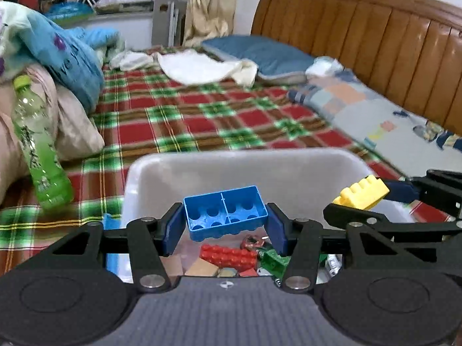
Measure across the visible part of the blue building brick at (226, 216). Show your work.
Real size ≈ 2.5 cm
Edges: (222, 191), (230, 233)
Size in pixels = √((230 − 222)² + (233 − 191)²) = 43 px
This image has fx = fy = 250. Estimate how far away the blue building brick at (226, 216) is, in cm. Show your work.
Distance from the camera = focal length × real size ÷ size in pixels = 250 × 2.5 ÷ 43 = 14.5 cm
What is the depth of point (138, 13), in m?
1.69
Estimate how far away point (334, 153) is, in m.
0.29
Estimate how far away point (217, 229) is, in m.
0.13
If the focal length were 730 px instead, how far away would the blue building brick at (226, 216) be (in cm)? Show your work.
Distance from the camera = focal length × real size ÷ size in pixels = 730 × 2.5 ÷ 43 = 42.4 cm
